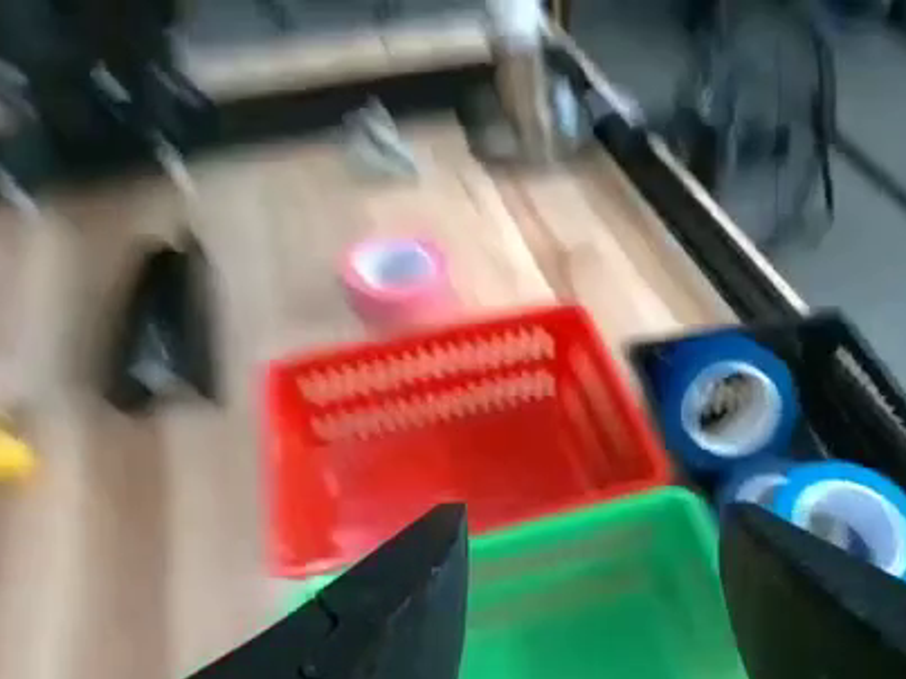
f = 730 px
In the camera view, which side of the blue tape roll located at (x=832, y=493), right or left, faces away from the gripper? right
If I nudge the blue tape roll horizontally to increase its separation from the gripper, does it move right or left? right
